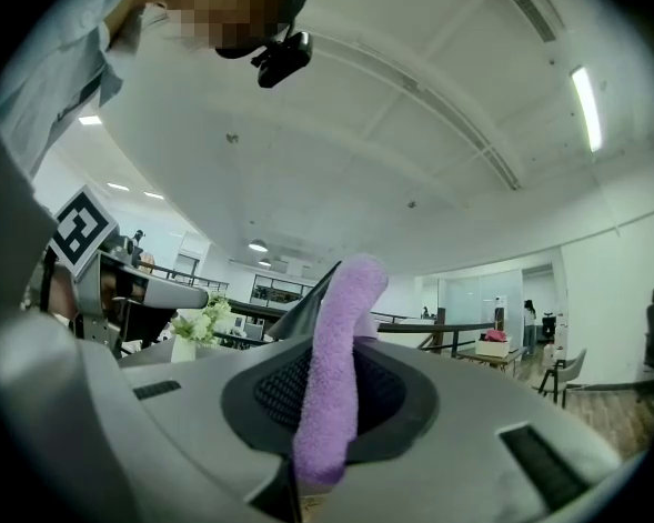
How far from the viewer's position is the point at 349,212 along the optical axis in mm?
4298

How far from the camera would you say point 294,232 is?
5.777 meters

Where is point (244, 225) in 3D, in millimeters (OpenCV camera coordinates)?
(-2934, -1235, 5511)

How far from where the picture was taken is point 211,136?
6.939 feet

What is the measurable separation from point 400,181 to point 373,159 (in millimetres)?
759

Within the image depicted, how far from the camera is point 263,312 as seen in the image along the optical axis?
3.303 feet

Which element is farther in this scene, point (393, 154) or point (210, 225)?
point (210, 225)

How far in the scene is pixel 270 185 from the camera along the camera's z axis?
363.3 cm

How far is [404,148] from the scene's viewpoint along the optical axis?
217.3 centimetres

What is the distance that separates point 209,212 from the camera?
3.538 metres

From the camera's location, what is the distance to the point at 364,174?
2947 mm

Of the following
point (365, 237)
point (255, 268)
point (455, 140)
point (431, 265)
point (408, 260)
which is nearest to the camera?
point (455, 140)

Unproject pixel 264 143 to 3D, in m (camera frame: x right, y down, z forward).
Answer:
(-1.143, -2.100, 2.492)

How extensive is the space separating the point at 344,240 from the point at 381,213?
2012mm

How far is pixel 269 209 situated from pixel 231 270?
4.436m

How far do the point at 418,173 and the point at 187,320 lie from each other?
3.531 m

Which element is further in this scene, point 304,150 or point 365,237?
point 365,237
